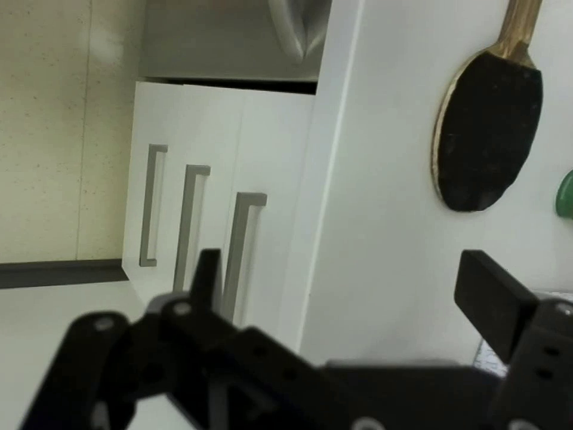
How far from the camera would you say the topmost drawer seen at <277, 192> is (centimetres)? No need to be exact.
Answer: I'd say 46cm.
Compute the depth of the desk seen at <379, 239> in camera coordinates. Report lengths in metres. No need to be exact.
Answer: The desk seen at <379, 239> sits about 0.43m away.
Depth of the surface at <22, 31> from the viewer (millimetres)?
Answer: Its depth is about 930mm.
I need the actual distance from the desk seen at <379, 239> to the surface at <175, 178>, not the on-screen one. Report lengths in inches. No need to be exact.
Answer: roughly 17in
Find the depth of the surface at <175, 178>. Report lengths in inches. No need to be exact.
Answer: I'd estimate 30in.
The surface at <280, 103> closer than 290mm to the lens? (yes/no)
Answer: no
